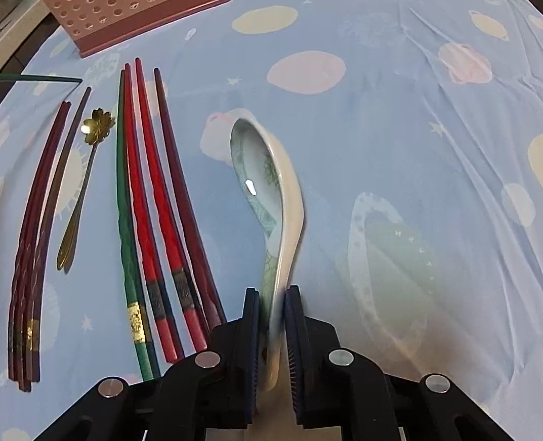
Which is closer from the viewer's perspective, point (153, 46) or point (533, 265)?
point (533, 265)

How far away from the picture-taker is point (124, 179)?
17.2cm

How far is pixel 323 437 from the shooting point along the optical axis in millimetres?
101

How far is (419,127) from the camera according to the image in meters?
0.149

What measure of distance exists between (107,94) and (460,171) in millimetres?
255

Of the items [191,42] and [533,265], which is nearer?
[533,265]

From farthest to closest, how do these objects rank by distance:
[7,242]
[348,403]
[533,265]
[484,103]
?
[7,242]
[484,103]
[533,265]
[348,403]

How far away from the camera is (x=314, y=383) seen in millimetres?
71

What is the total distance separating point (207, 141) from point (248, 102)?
0.035 meters

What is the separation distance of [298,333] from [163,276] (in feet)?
0.265

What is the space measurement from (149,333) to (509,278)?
0.167 metres

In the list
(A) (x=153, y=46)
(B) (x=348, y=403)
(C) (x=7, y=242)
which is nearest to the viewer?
(B) (x=348, y=403)

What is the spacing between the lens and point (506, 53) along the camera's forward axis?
16.2 cm

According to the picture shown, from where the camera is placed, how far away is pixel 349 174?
0.146 metres

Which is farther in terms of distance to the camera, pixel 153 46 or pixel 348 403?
pixel 153 46

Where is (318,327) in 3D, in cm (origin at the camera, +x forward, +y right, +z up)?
(9.5, 1.5, -3.4)

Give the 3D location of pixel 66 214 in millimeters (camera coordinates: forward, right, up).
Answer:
(175, -134, 4)

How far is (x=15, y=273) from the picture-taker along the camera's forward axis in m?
0.164

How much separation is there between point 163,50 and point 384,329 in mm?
257

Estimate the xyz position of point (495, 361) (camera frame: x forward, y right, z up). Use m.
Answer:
(0.097, 0.094, -0.059)

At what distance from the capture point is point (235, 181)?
15.7 centimetres

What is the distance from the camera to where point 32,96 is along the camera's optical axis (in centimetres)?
26.3

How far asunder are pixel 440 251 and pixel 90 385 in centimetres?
18.2
